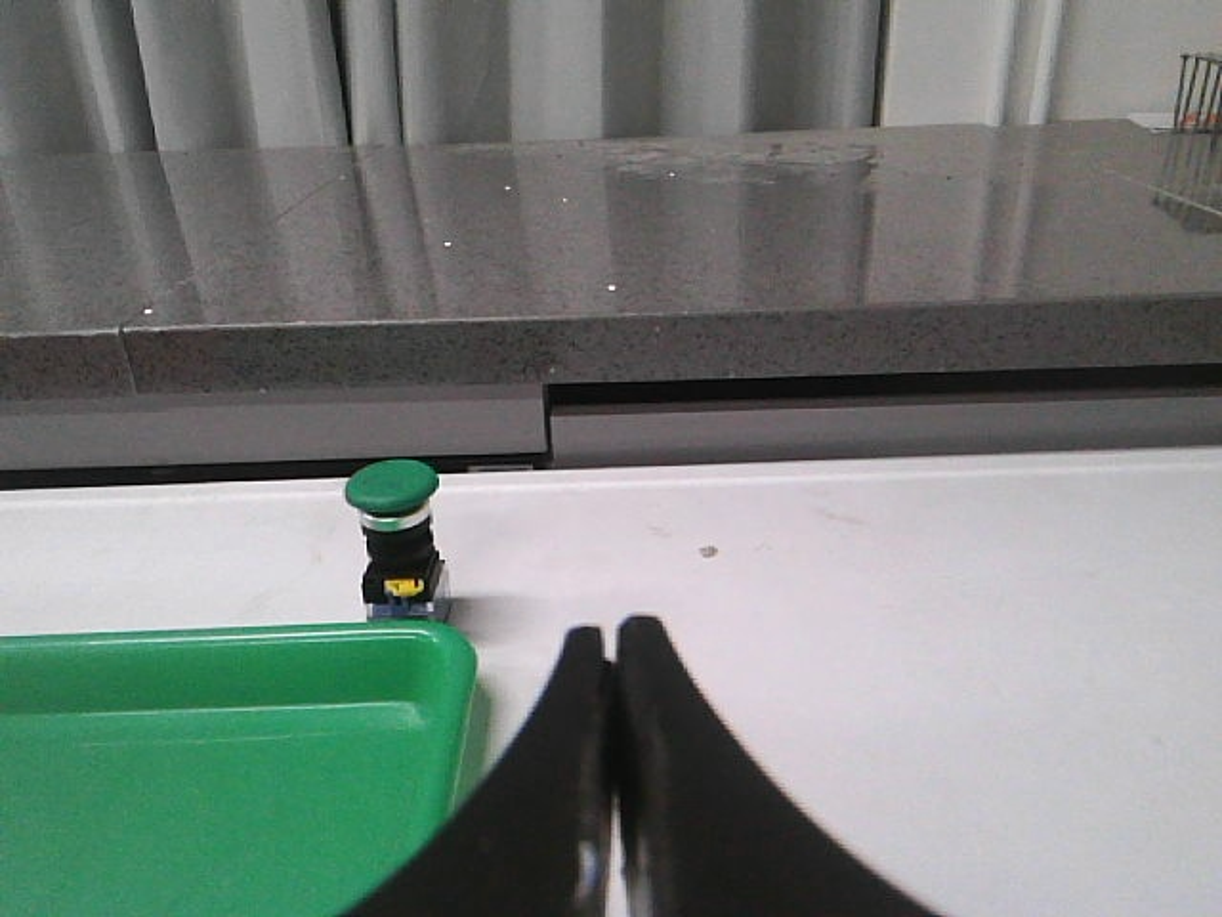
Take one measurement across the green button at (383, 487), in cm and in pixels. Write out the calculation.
Real span ≈ 3.7 cm
Opposite edges: (346, 487), (436, 487)
Span in pixels = 436 − 346 = 90 px
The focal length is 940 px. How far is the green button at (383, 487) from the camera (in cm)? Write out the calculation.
Distance = focal length × real span ÷ span in pixels = 940 × 3.7 ÷ 90 = 38.6 cm
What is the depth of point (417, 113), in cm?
105.7
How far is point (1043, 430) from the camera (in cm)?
55.7
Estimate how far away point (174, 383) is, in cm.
52.7
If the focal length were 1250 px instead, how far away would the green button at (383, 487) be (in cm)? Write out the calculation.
Distance = focal length × real span ÷ span in pixels = 1250 × 3.7 ÷ 90 = 51.4 cm
